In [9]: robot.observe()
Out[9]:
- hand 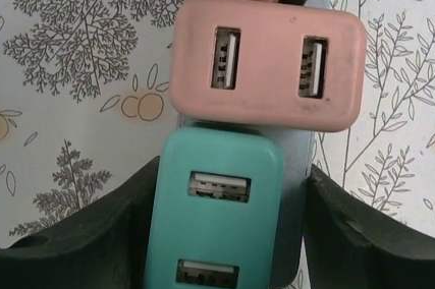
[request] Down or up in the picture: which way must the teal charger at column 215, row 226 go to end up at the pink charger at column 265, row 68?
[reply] Up
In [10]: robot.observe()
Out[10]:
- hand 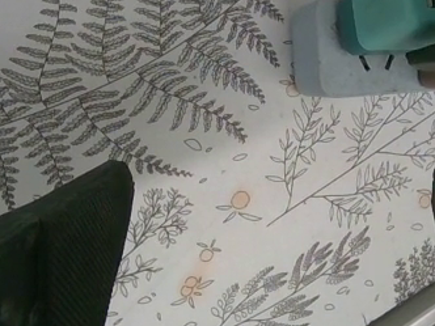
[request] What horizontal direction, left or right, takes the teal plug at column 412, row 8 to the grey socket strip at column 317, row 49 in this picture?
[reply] Left
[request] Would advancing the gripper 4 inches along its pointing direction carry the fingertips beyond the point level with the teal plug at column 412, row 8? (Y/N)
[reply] Y
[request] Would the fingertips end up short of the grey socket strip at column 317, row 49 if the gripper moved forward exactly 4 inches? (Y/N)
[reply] N
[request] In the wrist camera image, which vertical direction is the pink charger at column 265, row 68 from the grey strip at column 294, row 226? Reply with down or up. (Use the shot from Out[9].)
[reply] Up
